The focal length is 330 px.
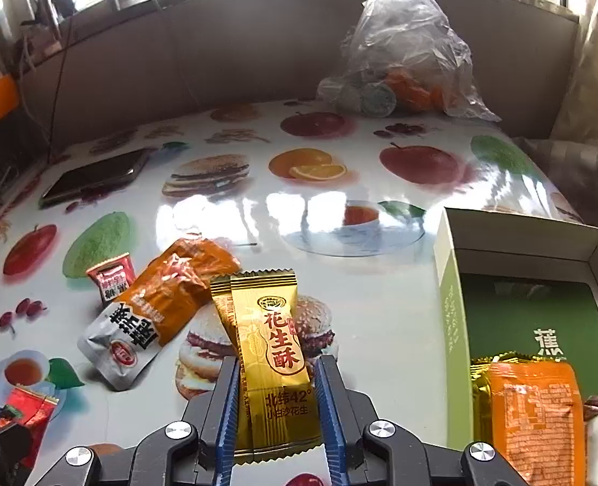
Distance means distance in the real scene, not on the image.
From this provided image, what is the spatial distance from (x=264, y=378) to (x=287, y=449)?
0.026 m

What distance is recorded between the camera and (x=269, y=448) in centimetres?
9.5

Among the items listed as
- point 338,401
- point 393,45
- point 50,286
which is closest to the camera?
point 338,401

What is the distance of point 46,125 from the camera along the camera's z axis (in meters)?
0.490

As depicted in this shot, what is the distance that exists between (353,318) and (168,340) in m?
0.115

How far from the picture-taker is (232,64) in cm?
48.9

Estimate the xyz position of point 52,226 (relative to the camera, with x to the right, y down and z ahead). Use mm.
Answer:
(-288, -27, 316)

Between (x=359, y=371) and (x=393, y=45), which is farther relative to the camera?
(x=393, y=45)

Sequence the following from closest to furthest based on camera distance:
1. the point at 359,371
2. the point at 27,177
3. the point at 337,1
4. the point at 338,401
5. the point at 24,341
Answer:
the point at 338,401, the point at 359,371, the point at 24,341, the point at 337,1, the point at 27,177

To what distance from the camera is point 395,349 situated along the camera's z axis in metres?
0.175

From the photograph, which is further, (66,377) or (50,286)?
(50,286)

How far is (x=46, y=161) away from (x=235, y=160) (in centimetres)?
44.0

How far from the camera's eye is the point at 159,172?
362mm

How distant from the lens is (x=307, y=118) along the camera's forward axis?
427 millimetres

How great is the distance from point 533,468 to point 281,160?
13.07 inches

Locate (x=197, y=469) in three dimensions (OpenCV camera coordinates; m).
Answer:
(-0.023, 0.052, 0.062)

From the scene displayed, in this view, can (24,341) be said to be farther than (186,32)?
No

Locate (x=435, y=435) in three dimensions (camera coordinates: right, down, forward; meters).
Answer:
(0.069, 0.092, 0.135)

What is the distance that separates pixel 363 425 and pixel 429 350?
0.361 ft

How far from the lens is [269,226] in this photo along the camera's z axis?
10.39 inches

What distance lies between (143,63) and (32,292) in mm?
430

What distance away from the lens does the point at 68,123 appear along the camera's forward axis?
1.643 feet

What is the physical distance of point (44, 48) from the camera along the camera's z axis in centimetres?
43.1
